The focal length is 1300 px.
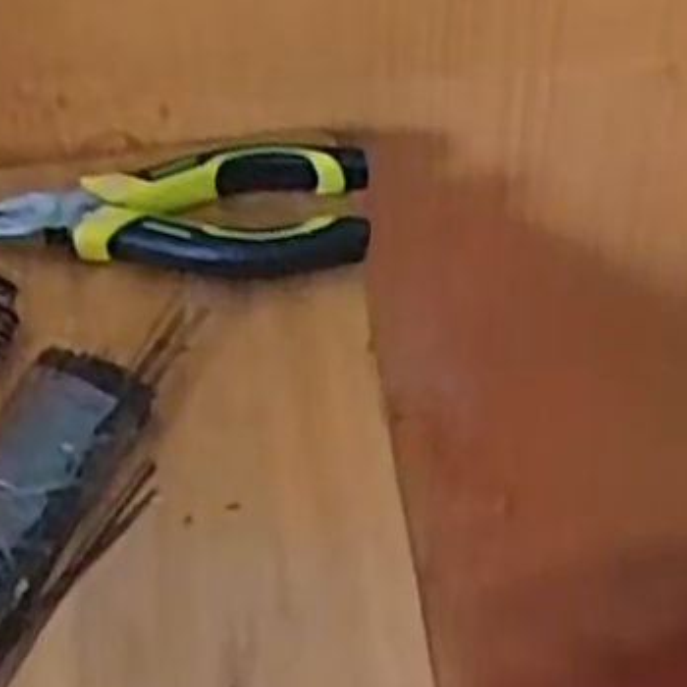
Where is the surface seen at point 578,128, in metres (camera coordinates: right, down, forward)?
(0.086, -0.079, 0.490)

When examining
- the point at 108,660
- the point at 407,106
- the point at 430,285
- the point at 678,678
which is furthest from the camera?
the point at 678,678

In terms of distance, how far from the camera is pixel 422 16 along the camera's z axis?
0.45 meters

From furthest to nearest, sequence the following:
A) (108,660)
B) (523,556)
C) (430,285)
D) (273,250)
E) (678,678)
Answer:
(678,678)
(523,556)
(430,285)
(273,250)
(108,660)

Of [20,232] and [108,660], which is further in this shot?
[20,232]

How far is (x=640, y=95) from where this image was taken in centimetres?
48.3

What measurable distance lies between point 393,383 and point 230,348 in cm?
22.0

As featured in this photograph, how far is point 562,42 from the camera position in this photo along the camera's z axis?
46.2 centimetres

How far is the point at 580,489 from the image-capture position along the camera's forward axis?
0.68m

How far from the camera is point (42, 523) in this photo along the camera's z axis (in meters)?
0.35

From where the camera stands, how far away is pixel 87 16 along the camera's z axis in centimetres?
43.8

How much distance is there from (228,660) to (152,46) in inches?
8.74

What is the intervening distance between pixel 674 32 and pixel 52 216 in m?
0.23

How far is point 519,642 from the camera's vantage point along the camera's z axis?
31.35 inches

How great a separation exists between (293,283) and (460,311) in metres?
0.17

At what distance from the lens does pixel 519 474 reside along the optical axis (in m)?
0.66

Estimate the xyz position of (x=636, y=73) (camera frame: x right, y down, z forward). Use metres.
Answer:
(0.104, -0.096, 0.476)

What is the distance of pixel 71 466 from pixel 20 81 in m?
0.16

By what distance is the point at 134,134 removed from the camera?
473 millimetres

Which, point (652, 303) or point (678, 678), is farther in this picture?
point (678, 678)

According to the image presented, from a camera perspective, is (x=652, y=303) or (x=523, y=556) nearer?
(x=652, y=303)

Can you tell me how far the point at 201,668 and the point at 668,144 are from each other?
0.28 m

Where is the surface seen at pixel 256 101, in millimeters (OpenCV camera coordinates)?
(-32, -88, 471)
